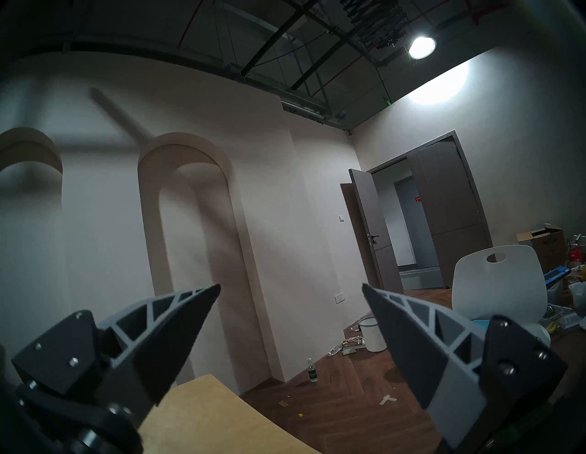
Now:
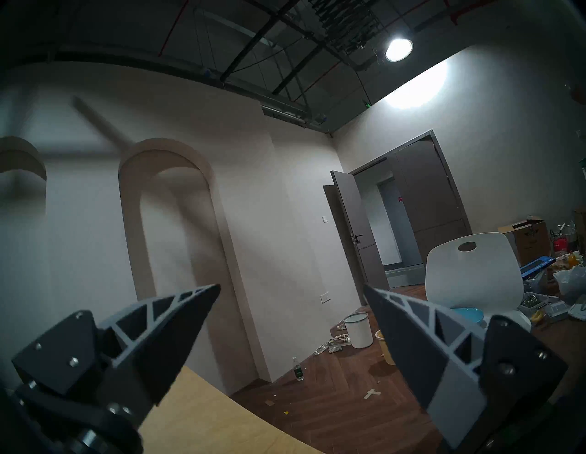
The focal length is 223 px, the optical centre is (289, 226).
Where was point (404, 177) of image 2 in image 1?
[424, 178]
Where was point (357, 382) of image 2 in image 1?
[372, 386]
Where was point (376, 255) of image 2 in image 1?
[391, 257]
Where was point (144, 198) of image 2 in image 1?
[163, 194]
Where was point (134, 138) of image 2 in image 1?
[154, 132]
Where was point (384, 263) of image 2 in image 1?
[398, 264]
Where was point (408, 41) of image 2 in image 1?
[432, 40]
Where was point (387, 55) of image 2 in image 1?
[410, 52]
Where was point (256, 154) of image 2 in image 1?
[275, 151]
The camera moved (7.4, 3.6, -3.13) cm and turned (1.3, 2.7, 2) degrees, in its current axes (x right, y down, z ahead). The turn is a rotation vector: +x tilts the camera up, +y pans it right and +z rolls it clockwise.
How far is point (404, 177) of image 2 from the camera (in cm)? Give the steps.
Same point in image 1: (424, 178)
Lens distortion: too large to triangulate
Depth by eye ≈ 329.1 cm
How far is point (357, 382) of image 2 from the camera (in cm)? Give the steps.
Same point in image 1: (372, 386)
Lens distortion: too large to triangulate
Depth by eye ≈ 139.5 cm
